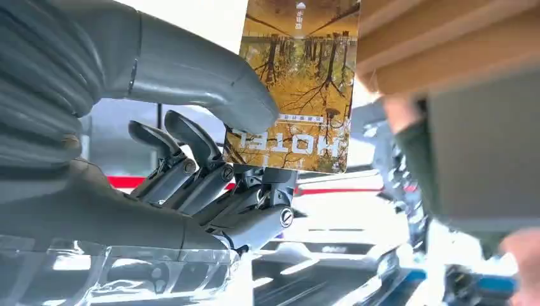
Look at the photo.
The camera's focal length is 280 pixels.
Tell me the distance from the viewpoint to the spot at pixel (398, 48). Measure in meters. 0.179m
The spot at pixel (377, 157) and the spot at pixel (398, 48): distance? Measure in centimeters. 378.6cm
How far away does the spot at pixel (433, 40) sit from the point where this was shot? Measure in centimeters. 17.4cm
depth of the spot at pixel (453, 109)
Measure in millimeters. 276mm
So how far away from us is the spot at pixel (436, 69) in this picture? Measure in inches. 7.2in
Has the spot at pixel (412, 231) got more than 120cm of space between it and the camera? yes
